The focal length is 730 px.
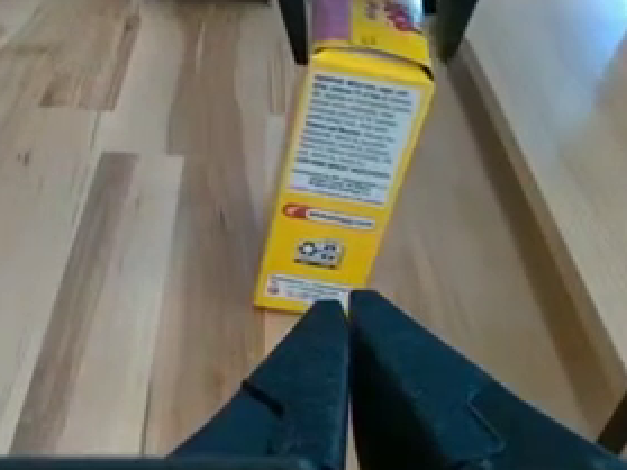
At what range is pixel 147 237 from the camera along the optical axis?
0.339 meters

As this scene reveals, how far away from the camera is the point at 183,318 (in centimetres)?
30.5

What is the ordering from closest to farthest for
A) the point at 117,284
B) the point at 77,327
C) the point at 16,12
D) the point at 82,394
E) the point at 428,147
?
1. the point at 82,394
2. the point at 77,327
3. the point at 117,284
4. the point at 428,147
5. the point at 16,12

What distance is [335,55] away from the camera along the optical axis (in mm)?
238

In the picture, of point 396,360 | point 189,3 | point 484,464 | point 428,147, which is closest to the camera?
point 484,464

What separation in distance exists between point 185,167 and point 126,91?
8.4cm

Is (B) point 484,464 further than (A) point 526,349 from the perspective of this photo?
No

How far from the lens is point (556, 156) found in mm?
348

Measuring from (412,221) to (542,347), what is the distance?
0.297 ft

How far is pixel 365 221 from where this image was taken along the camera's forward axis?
0.278 metres

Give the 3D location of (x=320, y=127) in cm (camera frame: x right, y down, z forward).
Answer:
(0.2, -3.8, 25.4)

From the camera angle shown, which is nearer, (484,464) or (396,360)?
(484,464)

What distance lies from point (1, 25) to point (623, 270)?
413mm

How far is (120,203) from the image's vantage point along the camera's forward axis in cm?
35.5

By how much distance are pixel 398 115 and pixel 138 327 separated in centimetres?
13.7

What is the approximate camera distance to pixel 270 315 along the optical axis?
12.30 inches

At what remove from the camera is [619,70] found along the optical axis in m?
0.422

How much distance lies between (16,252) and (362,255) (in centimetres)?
15.6

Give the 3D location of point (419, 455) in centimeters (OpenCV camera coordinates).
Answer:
(1.0, 2.0, 6.9)

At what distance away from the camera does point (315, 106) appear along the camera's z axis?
248 millimetres

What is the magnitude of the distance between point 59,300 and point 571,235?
0.215 meters

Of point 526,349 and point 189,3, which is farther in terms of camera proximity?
point 189,3

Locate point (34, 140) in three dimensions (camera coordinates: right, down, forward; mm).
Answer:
(-151, -51, 384)
